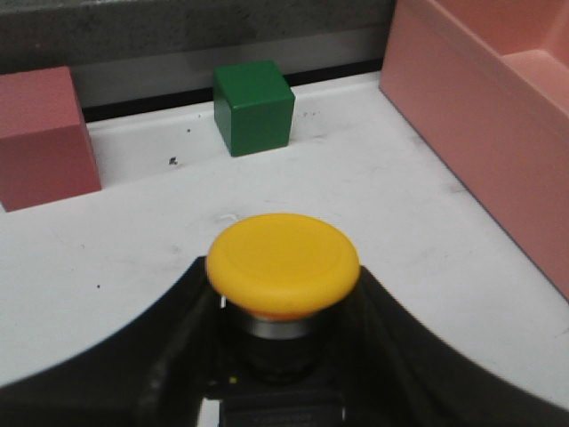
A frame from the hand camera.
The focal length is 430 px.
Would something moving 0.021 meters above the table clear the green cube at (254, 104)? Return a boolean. false
